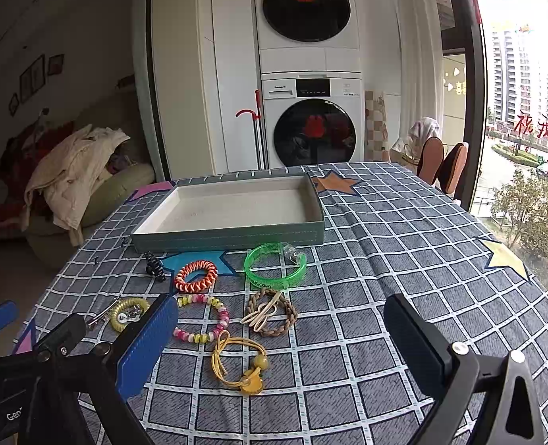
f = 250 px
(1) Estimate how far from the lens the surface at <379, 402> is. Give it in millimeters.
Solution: Estimated at 136mm.
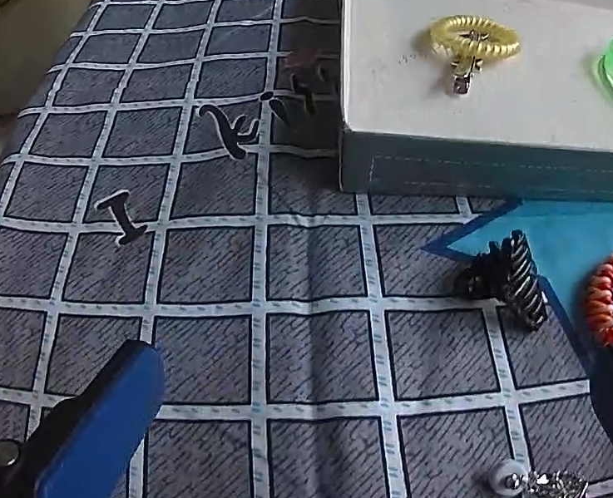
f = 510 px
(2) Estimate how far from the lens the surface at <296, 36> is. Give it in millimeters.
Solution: Estimated at 287mm.
